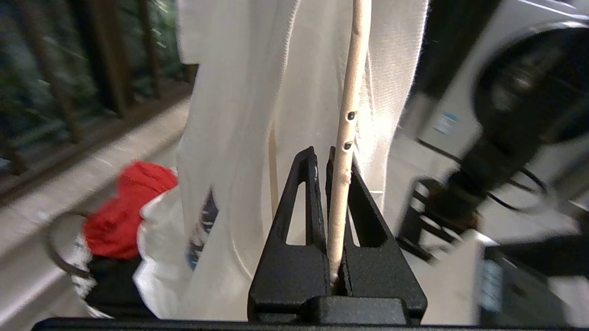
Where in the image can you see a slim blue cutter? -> not in frame
